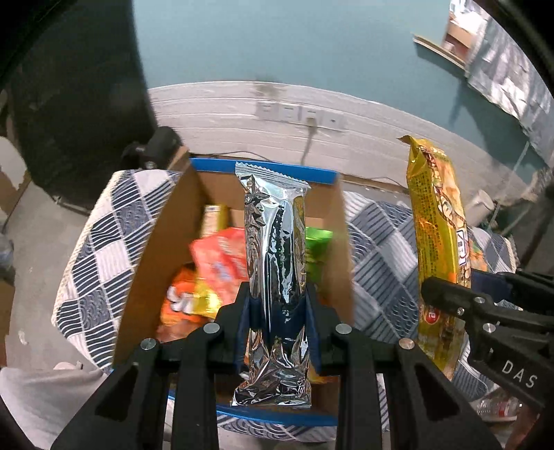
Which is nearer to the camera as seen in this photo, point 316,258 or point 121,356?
point 121,356

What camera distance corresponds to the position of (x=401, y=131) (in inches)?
26.41

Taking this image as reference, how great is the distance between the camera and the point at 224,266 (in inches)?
8.27

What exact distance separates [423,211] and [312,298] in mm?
91

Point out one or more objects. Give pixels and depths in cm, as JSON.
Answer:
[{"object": "cardboard box", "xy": [163, 263], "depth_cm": 24.9}, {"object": "silver foil packet", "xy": [275, 263], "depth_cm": 9.9}]

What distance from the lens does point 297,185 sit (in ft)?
0.386

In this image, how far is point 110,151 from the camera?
24.03 inches

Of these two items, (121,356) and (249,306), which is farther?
(121,356)

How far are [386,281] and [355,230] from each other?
4.07 inches

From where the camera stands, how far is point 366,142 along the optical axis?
763 millimetres

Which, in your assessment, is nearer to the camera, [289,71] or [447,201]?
[447,201]

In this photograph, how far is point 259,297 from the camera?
0.098 meters

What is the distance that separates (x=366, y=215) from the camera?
36.3cm

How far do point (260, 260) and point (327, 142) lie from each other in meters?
0.842

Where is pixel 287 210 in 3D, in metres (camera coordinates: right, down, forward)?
(0.006, -0.012, 0.106)

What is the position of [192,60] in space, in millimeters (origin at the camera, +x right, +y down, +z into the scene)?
(-313, -653, 553)

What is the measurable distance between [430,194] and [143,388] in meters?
0.167

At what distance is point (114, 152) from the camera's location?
630mm
